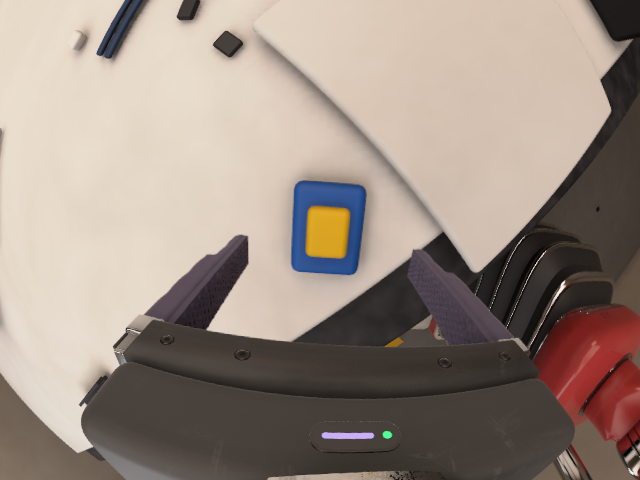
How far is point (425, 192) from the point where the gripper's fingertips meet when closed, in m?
0.12

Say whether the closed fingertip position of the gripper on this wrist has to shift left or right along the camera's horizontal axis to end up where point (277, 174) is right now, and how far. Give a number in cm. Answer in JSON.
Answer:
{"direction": "left", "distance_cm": 5.0}

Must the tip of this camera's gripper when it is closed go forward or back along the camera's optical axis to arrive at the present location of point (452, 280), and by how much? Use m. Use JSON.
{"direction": "back", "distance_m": 0.059}

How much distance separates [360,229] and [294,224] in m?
0.06

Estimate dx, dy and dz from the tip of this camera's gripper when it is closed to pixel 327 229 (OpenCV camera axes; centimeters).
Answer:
(-0.1, -2.3, 4.0)

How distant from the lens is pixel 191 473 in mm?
33

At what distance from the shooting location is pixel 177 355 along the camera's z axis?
62 mm

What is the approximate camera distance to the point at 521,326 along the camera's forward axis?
1.549ft

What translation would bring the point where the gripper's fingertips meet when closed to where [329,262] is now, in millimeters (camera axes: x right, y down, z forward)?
(1, 9, 59)

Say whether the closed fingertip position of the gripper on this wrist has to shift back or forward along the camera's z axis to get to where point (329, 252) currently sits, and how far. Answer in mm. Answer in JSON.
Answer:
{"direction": "forward", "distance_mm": 47}

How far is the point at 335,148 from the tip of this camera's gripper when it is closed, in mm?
110

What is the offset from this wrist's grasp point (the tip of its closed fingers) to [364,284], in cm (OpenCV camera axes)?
(4.1, 3.6, 8.6)

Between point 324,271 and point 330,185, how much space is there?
3.39 inches

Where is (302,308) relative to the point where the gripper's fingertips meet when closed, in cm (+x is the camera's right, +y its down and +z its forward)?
(-2.8, 6.6, 9.7)

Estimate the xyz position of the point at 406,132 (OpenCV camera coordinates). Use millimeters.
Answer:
(78, -97, 222)

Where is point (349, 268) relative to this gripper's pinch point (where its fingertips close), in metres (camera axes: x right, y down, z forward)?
(0.022, 0.016, 0.061)

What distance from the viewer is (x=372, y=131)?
0.22 meters

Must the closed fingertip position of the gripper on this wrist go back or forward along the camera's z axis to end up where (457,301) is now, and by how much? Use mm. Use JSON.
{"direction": "back", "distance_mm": 81}

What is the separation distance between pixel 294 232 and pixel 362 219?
0.07 m

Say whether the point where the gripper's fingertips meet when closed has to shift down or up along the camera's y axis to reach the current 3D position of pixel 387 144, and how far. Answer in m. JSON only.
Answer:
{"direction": "up", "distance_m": 0.099}
